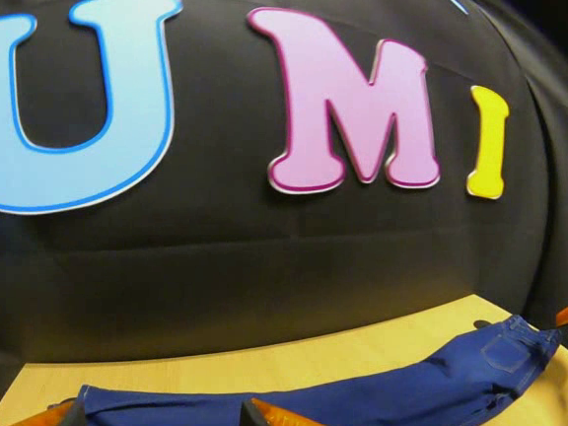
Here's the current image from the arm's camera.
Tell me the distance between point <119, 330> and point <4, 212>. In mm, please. 262
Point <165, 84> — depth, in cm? 33.3
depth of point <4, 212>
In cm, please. 27.2
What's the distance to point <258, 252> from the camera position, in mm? 435
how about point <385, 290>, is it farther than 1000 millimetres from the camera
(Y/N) N
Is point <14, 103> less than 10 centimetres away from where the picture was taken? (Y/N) N
